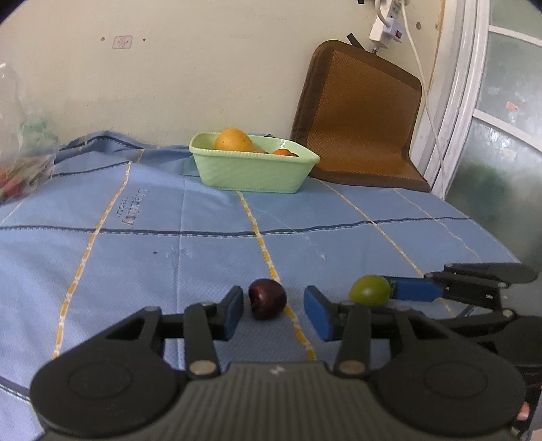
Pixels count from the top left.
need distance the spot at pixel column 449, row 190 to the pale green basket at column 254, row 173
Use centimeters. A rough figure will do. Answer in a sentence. The Euclidean distance from the spot at pixel column 449, row 190 to the pale green basket at column 254, row 173 measures 58 cm.
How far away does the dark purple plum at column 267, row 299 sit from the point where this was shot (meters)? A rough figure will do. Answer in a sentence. The dark purple plum at column 267, row 299 appears at a camera distance of 0.15 m.
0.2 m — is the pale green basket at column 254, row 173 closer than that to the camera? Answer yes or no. no
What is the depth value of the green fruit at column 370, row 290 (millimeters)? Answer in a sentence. The depth of the green fruit at column 370, row 290 is 171 mm.
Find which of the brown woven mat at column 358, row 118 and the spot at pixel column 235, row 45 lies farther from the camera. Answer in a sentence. Checking the brown woven mat at column 358, row 118 against the spot at pixel column 235, row 45, the farther from the camera turns out to be the brown woven mat at column 358, row 118.
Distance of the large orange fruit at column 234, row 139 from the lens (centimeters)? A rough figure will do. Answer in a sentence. In camera coordinates, the large orange fruit at column 234, row 139 has a depth of 37 cm.
